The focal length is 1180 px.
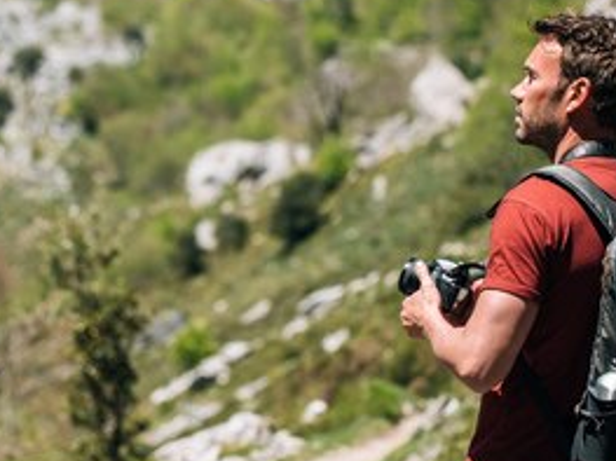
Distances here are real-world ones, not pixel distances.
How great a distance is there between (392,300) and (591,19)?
815 inches

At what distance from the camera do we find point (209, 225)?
5541 centimetres

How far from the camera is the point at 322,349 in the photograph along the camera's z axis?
2347cm

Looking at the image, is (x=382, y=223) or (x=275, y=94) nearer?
(x=382, y=223)

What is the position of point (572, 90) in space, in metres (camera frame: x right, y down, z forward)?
(0.86, -0.46, 3.82)

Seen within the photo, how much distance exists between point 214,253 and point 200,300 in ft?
21.9

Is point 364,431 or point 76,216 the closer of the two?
point 364,431

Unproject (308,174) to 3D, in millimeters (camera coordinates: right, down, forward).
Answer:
(-5, -2261, 47334)

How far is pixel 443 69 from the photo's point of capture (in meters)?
50.5

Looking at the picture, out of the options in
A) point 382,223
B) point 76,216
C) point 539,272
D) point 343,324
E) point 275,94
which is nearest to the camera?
point 539,272

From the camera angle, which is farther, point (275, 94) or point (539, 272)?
point (275, 94)

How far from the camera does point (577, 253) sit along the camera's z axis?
12.0 feet

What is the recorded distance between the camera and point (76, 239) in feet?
63.2

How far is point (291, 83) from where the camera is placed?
76.8 meters

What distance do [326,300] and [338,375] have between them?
11252mm

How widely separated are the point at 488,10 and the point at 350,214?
31.8 m

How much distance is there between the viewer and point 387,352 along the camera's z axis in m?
19.2

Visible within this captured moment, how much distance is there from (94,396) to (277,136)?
1909 inches

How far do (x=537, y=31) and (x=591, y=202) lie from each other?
2.03 ft

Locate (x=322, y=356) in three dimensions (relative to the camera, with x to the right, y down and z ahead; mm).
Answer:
(255, 2318, 21984)

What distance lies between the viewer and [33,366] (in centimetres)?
2387

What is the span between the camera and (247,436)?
55.1 ft

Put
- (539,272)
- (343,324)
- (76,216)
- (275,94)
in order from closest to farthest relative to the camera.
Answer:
1. (539,272)
2. (76,216)
3. (343,324)
4. (275,94)
